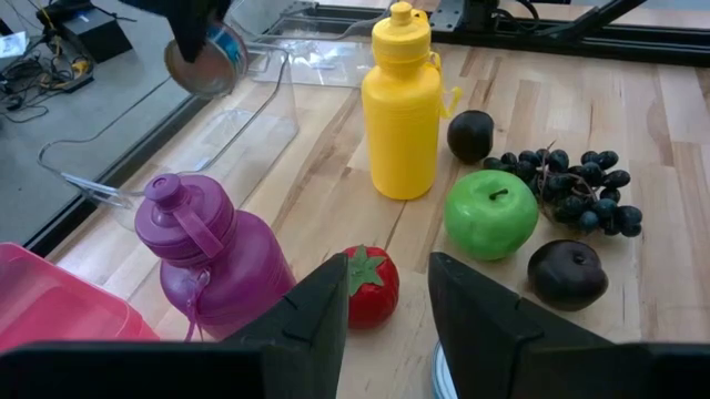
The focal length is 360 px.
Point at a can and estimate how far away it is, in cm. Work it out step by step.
Position in the image: (208, 77)
Endpoints: (173, 78), (245, 48)
Size in pixels = √((245 − 173)² + (78 − 48)²) = 78 px
Physical size ≈ 8.6 cm
Distance from the camera = focal length × physical size ÷ size in pixels = 360 × 8.6 ÷ 78 = 39.7 cm
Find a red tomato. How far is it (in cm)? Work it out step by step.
Position in the image: (371, 266)
Endpoints: (370, 248), (375, 326)
Size in pixels = √((375 − 370)² + (326 − 248)²) = 78 px
Physical size ≈ 6.2 cm
Distance from the camera = focal length × physical size ÷ size in pixels = 360 × 6.2 ÷ 78 = 28.6 cm
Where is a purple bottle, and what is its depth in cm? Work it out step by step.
Position in the image: (225, 272)
Endpoints: (161, 271), (264, 223)
Size in pixels = √((264 − 161)² + (271 − 223)²) = 114 px
Physical size ≈ 6.5 cm
Distance from the camera = focal length × physical size ÷ size in pixels = 360 × 6.5 ÷ 114 = 20.5 cm
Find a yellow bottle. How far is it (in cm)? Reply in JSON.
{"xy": [403, 90], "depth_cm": 30.1}
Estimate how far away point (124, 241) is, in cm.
40.9
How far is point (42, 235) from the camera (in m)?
0.407
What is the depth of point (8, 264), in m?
0.356
